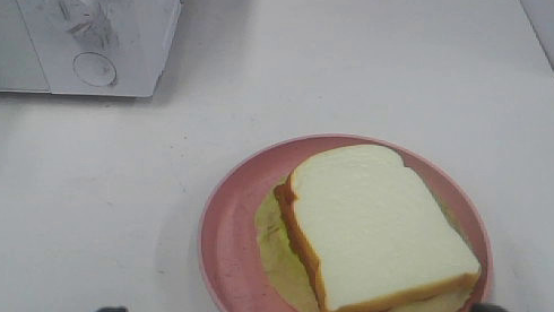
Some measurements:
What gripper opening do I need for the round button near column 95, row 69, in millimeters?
35 mm wide.
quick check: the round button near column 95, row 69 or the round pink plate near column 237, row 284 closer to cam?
the round pink plate
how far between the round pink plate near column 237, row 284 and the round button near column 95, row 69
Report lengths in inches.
Estimated: 9.3 in.
